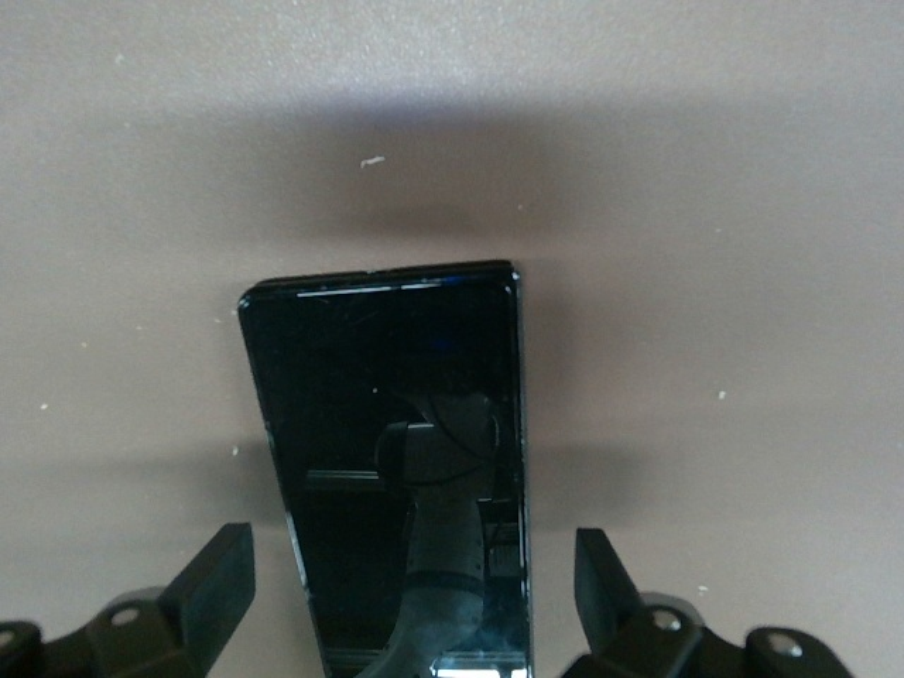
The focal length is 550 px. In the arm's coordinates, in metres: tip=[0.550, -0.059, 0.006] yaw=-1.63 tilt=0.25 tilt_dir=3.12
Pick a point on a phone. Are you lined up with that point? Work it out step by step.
Phone: pixel (387, 370)
Spot straight below the gripper: (419, 540)
Offset right in the picture ≈ -0.005 m
Offset up in the picture ≈ 0.057 m
Picture right, in the arm's axes = (cos(yaw), sin(yaw)) = (cos(-1.63), sin(-1.63)) = (-0.059, -0.998)
Picture up, in the arm's axes = (-sin(yaw), cos(yaw)) = (0.998, -0.059)
Move = offset right × picture right + offset up × picture up = -0.005 × (-0.059, -0.998) + 0.057 × (0.998, -0.059) = (0.057, 0.002) m
Goal = tip + move = (0.550, -0.059) + (0.057, 0.002) = (0.607, -0.057) m
Distance to move = √(0.057² + 0.002²) = 0.057 m
Lined up (within 0.02 m)? 0.057 ≥ 0.02, so no
